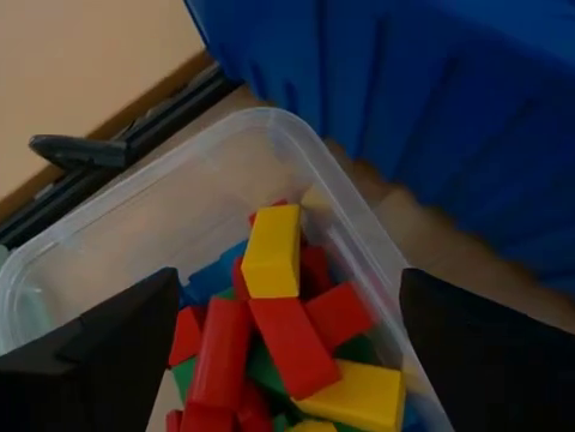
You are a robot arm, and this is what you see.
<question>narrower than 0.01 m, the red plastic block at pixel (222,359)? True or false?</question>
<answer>false</answer>
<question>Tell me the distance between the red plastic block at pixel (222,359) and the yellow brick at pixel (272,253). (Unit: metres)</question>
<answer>0.068</answer>
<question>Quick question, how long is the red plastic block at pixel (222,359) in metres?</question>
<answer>0.060</answer>
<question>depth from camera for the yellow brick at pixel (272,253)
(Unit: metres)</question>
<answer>0.223</answer>
